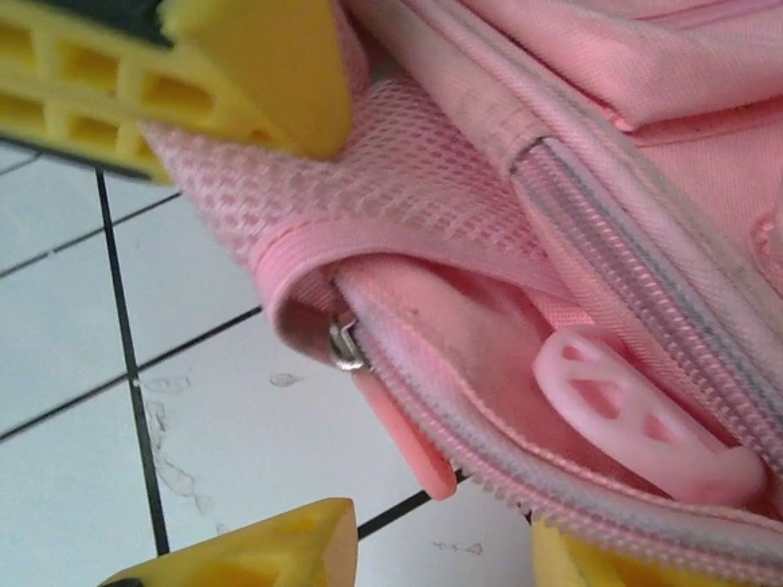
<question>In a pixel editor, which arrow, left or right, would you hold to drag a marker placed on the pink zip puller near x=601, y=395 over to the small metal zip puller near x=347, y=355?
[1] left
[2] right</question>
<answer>1</answer>
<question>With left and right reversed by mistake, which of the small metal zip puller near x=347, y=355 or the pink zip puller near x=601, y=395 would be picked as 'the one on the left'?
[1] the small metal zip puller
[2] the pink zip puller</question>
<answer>2</answer>
